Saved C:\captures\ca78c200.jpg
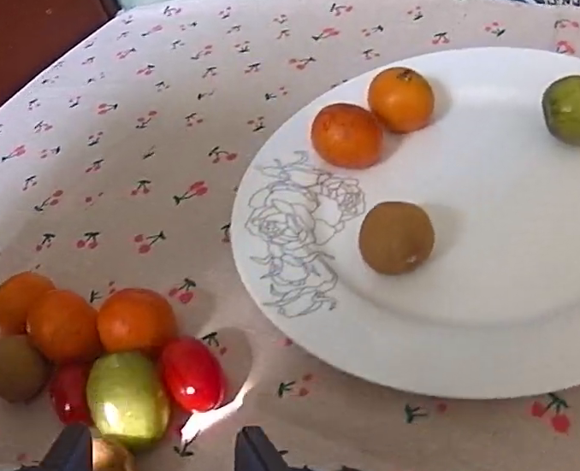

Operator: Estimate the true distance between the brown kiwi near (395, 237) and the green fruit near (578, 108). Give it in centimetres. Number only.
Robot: 10.3
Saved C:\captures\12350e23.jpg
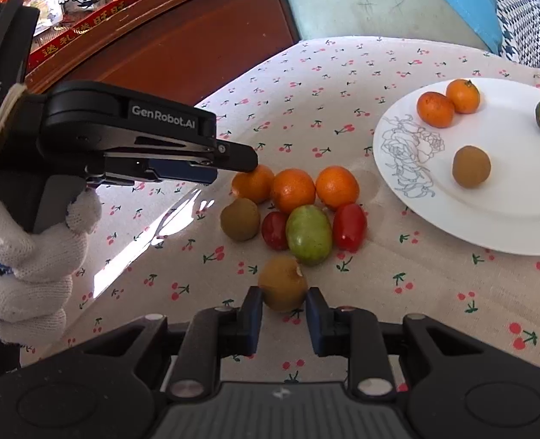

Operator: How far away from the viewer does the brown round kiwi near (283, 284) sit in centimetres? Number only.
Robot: 14.0
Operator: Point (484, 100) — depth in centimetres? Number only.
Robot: 22.5
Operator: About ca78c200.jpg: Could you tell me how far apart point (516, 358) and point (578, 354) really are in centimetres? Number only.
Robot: 2.0
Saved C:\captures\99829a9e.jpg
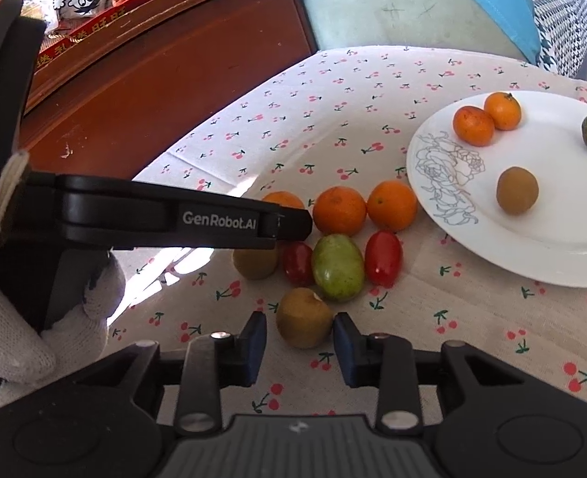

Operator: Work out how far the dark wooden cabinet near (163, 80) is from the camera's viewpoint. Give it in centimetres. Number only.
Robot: 35.5
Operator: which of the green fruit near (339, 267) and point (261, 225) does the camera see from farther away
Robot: green fruit near (339, 267)
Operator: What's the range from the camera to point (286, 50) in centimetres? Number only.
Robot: 44.7
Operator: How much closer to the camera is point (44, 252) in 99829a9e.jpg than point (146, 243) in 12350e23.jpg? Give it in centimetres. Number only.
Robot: 15.4
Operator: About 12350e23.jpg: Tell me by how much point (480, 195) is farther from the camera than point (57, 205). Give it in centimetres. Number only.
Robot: 3.4
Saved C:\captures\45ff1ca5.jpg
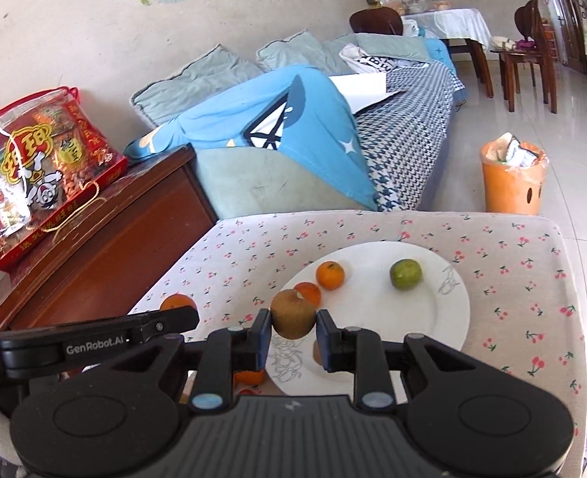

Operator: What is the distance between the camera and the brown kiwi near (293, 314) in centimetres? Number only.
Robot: 13.6
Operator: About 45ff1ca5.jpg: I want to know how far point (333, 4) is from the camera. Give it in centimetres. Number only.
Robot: 157.6
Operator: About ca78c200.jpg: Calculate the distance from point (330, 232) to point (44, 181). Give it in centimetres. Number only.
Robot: 18.8
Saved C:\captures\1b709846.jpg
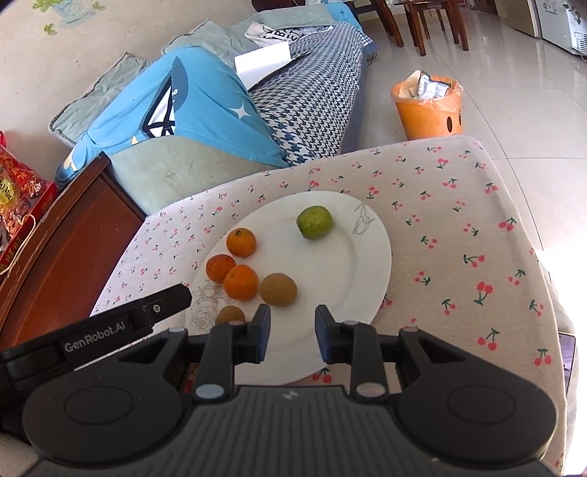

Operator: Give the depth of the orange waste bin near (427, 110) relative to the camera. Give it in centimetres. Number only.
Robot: 53.2
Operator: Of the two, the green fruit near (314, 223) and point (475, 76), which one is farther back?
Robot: point (475, 76)
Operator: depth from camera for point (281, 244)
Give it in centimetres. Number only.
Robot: 27.7
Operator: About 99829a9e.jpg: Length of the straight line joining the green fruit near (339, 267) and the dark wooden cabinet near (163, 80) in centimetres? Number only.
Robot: 32.5
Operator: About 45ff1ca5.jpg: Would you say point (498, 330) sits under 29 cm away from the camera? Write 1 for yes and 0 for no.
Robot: 1
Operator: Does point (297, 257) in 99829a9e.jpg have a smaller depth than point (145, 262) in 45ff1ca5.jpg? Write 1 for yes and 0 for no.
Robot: 1
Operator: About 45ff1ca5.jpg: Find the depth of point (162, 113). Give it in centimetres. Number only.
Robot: 66.5
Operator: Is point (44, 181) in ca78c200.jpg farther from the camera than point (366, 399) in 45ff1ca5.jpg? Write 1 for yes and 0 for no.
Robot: 1
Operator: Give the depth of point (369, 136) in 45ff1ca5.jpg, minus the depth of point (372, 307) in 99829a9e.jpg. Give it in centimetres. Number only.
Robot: 36.8
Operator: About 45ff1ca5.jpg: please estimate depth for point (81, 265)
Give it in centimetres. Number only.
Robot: 36.4
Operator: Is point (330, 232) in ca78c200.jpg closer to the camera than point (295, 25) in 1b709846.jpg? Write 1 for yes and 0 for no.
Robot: 1
